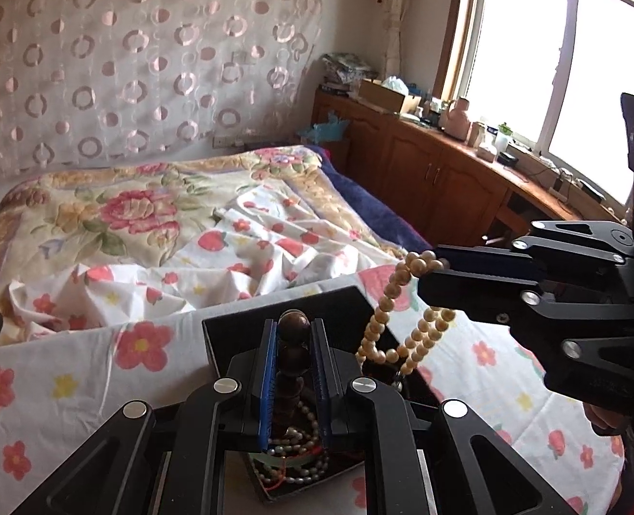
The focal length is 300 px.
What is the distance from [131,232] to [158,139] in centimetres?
120.4

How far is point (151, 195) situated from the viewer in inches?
34.80

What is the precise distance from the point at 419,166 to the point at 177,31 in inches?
62.65

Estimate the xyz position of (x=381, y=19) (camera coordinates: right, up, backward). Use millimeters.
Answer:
(509, 1711, -1596)

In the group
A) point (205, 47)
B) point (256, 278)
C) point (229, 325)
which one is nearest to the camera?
point (229, 325)

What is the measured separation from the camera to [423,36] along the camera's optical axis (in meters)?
1.514

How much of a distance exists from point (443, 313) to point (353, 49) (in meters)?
2.405

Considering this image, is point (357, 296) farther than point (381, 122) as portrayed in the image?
No

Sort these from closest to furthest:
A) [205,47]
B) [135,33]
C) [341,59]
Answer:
[135,33] < [205,47] < [341,59]

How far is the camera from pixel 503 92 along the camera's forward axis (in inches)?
53.52

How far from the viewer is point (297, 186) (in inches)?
42.69

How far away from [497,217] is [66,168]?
7.855ft

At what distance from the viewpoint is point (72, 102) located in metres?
1.086

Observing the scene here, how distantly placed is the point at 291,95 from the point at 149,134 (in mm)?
998

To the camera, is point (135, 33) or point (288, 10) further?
point (288, 10)

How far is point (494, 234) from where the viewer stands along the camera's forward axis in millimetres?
1196

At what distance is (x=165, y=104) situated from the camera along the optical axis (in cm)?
147.0

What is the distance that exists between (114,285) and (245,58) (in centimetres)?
170.1

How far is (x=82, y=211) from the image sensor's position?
71.9cm

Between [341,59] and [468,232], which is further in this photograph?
[341,59]

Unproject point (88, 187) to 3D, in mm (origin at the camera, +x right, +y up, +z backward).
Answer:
(-826, 257, -825)

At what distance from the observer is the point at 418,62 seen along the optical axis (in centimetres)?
164.5

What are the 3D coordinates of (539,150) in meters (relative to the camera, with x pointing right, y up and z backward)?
(1.282, 0.597, -1.256)
